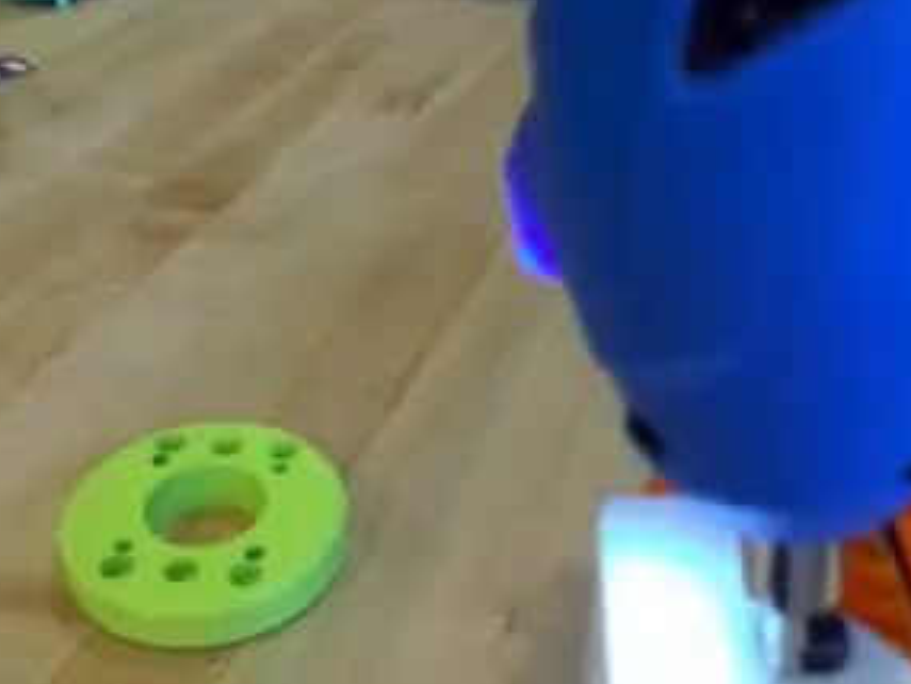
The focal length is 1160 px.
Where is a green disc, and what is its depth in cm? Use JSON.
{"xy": [167, 592], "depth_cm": 34.5}
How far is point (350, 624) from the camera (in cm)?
36.5
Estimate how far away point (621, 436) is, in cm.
44.8
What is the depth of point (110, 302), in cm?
49.8
